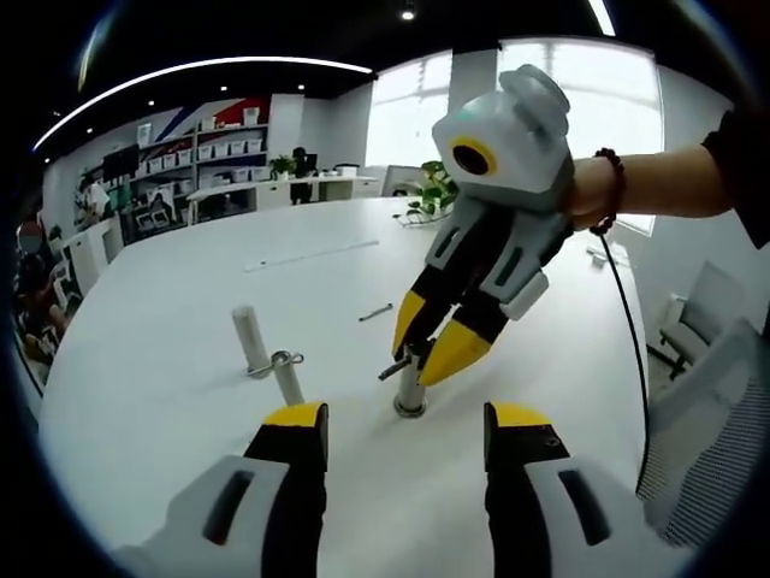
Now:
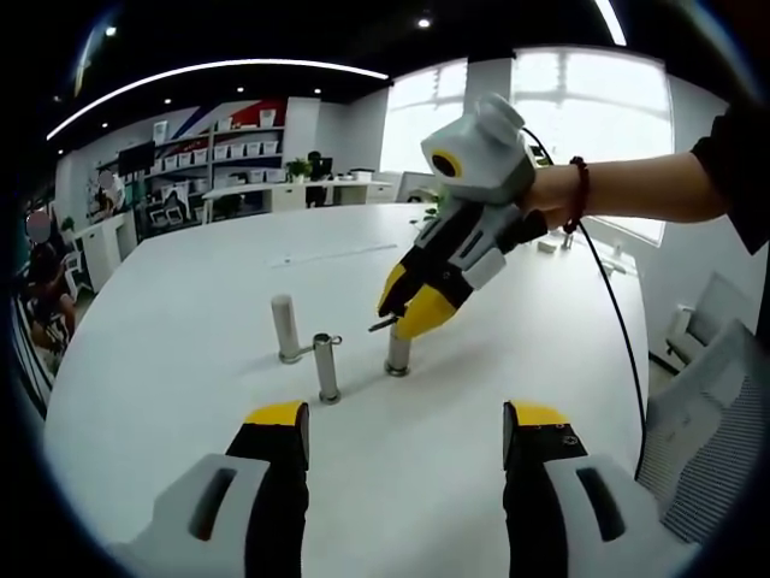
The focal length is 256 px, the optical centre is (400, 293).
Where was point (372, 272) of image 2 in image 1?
[352, 272]
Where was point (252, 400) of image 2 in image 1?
[222, 417]
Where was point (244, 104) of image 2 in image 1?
[228, 102]
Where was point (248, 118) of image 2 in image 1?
[232, 117]
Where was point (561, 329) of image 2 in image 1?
[556, 328]
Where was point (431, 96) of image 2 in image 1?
[415, 89]
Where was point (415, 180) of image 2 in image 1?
[400, 173]
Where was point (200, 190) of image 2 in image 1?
[185, 192]
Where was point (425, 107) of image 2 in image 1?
[410, 100]
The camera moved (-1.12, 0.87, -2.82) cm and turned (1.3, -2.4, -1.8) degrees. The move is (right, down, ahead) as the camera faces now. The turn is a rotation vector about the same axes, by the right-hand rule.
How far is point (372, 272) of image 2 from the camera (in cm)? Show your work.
In image 1: (352, 272)
Lens distortion: small
With the camera's turn undone = (352, 272) rotated by (-1.3, 2.4, 1.8) degrees = (364, 277)
Shift in x = 364 - 372 = -8 px, too small to triangulate
Estimated depth ~ 44.2 cm
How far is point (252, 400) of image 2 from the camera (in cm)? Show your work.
In image 1: (222, 417)
Lens distortion: too large to triangulate
Estimated depth ~ 17.8 cm
